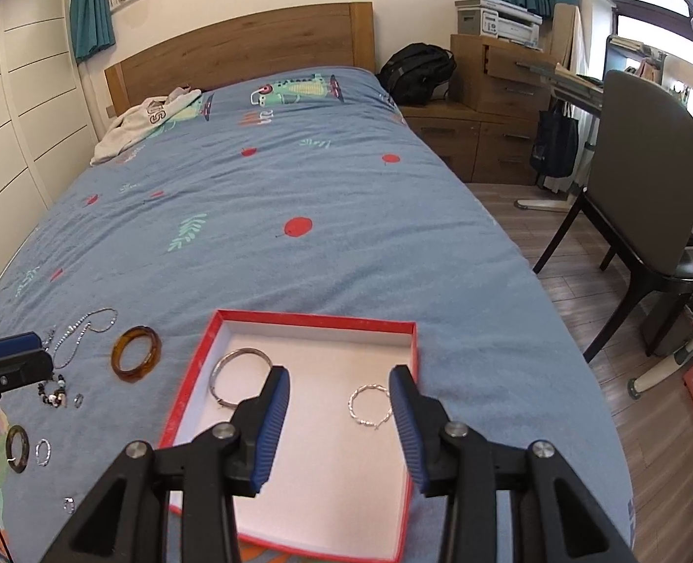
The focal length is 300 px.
in the picture how much farther away the spot at [99, 367] is than the spot at [229, 453]
Reply in plain English.
That's about 20.9 centimeters.
Of the spot at [196, 144] and the spot at [177, 98], which one is farther from the camera? Reply in plain English.
My answer is the spot at [177, 98].
Determine whether the spot at [151, 185] is positioned farther from the camera than the spot at [484, 101].
no
In this photo, does the spot at [231, 288] lie less than 88 centimeters from the point the shot was taken from?
yes
